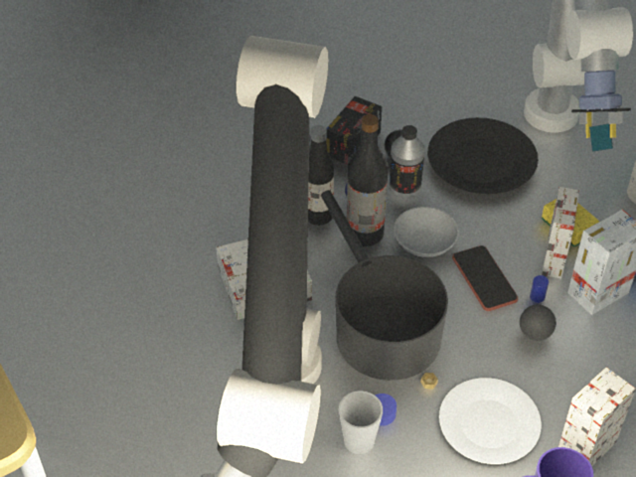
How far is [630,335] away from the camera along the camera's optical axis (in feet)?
6.847

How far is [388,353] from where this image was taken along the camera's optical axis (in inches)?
77.03

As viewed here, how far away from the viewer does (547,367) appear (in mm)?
2039

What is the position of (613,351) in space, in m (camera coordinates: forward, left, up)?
(2.063, -0.540, -0.206)

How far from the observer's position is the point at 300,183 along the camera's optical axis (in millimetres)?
1512

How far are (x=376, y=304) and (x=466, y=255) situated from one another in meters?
0.216

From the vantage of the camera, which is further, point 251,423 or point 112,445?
point 112,445

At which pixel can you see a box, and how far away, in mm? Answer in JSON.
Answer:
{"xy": [597, 415], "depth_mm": 1777}

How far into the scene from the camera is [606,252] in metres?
1.993

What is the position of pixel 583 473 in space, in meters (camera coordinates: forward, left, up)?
(1.808, -0.426, -0.377)

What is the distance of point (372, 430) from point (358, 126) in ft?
2.433

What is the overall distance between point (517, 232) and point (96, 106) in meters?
0.969

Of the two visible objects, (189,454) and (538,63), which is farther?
(538,63)

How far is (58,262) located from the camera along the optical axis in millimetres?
2208

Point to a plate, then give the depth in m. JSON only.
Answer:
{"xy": [490, 420], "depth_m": 1.959}

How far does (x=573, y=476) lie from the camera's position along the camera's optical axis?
6.037 feet

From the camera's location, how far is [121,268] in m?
2.197

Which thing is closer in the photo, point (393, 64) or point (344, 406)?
point (344, 406)

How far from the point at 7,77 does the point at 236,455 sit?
147.5cm
